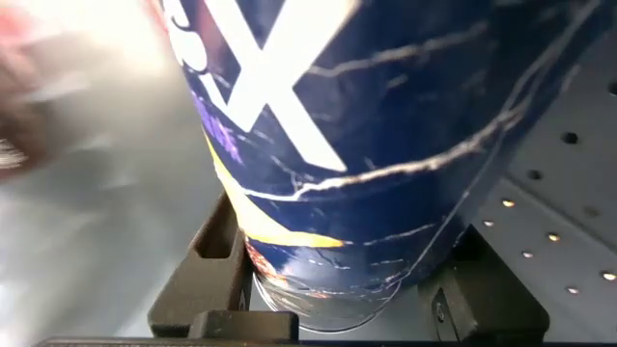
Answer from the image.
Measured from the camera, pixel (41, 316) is 190 millimetres away.
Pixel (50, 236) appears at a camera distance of 220 millimetres.
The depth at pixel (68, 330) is 187 millimetres.
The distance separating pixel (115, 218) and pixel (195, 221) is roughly 59 millimetres.
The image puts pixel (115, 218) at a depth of 227 millimetres.
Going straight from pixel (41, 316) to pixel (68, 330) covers 20 millimetres.
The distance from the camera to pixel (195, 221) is 226 millimetres.
